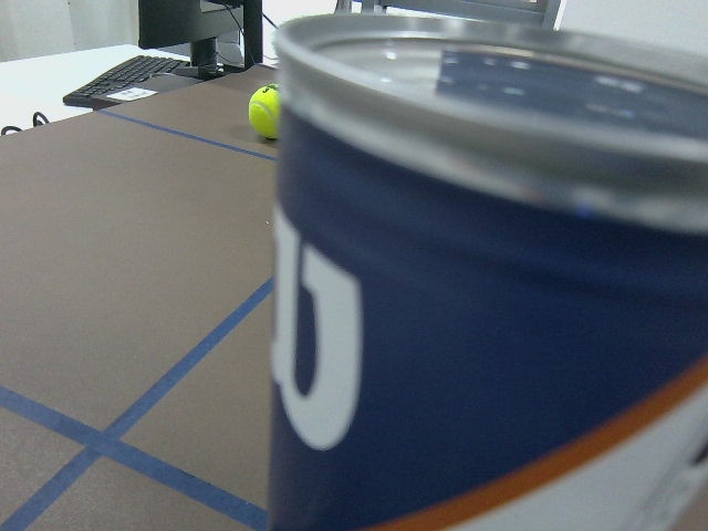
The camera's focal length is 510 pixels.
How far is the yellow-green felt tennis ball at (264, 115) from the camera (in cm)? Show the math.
Real span ≈ 6.0 cm
Edges: (264, 86), (264, 136)
Span in pixels = 136 − 86 = 50 px
Depth = focal length × real span ÷ span in pixels = 510 × 6.0 ÷ 50 = 61.2 cm
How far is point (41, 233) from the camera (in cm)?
40.9
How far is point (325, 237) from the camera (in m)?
0.138
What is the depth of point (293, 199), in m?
0.152
